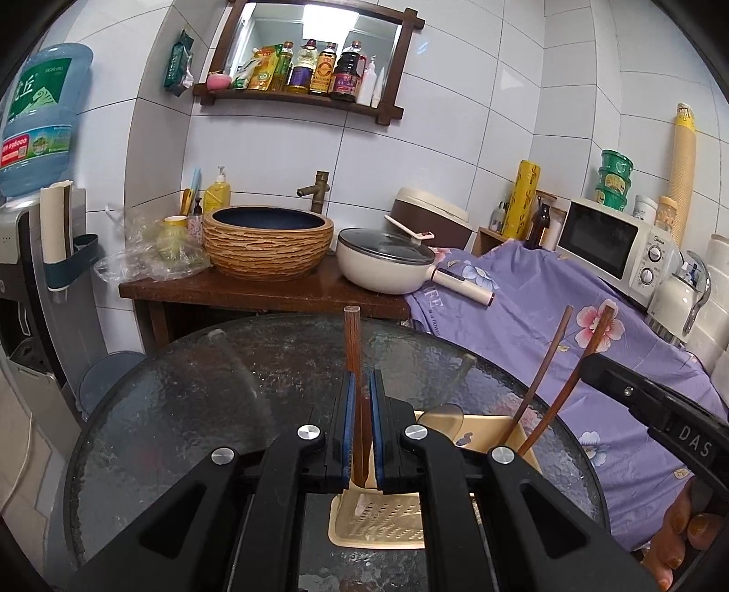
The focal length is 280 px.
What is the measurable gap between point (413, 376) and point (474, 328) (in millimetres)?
319

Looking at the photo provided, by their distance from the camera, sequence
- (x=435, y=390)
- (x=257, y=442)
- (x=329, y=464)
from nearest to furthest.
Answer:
(x=329, y=464), (x=257, y=442), (x=435, y=390)

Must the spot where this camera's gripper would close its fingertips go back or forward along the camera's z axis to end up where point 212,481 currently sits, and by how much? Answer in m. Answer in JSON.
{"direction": "back", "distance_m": 0.075}

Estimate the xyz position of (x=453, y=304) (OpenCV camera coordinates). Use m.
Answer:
(0.248, -0.005, 0.749)

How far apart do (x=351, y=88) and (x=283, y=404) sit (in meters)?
0.93

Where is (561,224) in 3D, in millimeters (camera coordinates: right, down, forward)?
(754, -315, 843)

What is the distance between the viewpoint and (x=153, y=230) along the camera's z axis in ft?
1.89

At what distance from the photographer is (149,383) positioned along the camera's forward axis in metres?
0.32

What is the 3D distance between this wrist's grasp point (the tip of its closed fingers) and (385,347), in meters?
0.43

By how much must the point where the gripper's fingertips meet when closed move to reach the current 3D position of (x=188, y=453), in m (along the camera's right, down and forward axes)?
(-0.211, 0.141, 0.122)

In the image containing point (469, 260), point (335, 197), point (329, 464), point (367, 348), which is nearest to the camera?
point (329, 464)

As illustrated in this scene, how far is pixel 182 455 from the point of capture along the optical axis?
24.7 centimetres

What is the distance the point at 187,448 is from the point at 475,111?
4.596ft

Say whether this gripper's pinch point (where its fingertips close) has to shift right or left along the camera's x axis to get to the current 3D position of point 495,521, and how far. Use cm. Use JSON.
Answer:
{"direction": "right", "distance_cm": 3.4}

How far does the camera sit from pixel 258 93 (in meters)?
0.68

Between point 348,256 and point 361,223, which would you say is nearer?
point 348,256

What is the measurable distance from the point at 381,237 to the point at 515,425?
69.9 centimetres

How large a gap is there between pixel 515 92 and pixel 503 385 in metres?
1.32

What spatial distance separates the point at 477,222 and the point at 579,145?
2.103 feet

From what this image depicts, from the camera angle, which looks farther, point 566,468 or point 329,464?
point 566,468

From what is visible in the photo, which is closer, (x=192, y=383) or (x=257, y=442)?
(x=257, y=442)

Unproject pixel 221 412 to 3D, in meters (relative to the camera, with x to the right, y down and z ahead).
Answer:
(-0.193, 0.144, 0.326)

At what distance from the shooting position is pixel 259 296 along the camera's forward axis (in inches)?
24.74

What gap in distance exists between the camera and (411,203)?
0.88 metres

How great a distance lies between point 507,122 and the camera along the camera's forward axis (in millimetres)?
964

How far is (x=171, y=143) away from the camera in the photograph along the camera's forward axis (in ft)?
2.12

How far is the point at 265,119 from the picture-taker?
2.620 ft
